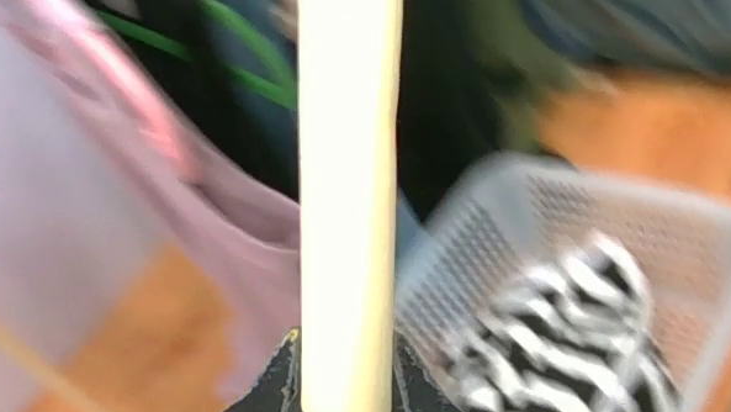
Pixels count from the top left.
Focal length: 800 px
Guess how far point [637, 339] is from the lens.

0.623m.

What depth does the camera see point [485, 251] at?

0.757m.

What's the depth of point [719, 237] in this frame?

0.634m.

Point [693, 284]: less than 1m from camera?

Yes.

Where along the depth axis is point [697, 22], counting from the camera?

0.811m.

How far does point [512, 195] lie from the point of view of this shot?

0.753m.

how far is point [512, 195] from point [637, 339] in real life

0.188m.

